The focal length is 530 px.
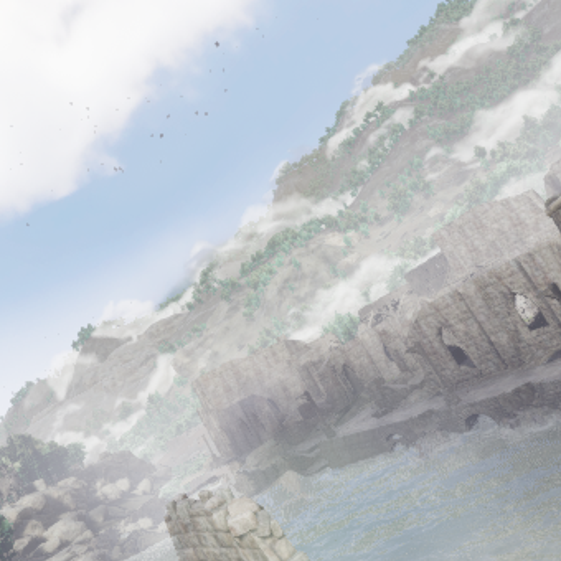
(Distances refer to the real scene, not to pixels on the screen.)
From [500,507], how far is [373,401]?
3069cm

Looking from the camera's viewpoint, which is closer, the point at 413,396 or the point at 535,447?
the point at 535,447

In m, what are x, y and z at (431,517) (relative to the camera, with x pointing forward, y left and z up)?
(26.91, -7.34, -11.98)

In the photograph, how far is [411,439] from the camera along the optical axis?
4012 centimetres

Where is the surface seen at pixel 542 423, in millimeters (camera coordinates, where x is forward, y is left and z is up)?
(30509, -13974, -7980)

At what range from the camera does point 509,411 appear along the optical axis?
110 ft

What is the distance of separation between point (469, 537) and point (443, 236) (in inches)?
1739

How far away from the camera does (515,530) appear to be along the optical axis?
21.9 meters

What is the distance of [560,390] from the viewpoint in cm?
3071

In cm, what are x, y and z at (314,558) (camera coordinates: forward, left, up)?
(2907, -173, -1567)

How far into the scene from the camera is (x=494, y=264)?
60.3 metres

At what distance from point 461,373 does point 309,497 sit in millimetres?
15115

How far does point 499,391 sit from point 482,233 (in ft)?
94.3

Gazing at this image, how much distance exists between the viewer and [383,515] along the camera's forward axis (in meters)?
30.3

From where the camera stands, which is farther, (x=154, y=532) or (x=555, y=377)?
(x=154, y=532)

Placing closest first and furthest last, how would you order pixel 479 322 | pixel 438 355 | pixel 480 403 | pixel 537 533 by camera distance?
1. pixel 537 533
2. pixel 480 403
3. pixel 479 322
4. pixel 438 355

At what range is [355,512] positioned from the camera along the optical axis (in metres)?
33.0

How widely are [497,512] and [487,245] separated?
3999cm

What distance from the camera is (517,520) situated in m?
22.6

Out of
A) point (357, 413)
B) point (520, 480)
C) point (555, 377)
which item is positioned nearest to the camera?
point (520, 480)

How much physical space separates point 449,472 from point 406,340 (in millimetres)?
24055

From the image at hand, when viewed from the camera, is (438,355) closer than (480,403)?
No

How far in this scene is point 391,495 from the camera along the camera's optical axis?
32.6m
